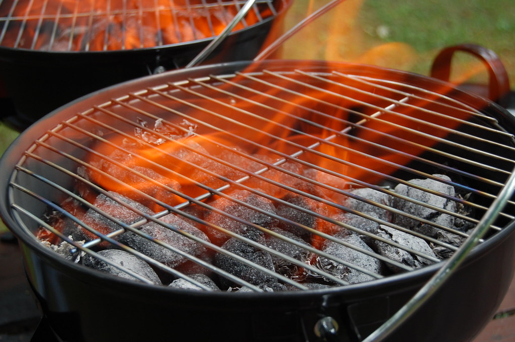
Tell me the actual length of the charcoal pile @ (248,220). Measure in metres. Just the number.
0.267
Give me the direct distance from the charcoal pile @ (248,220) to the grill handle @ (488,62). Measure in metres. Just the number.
0.244
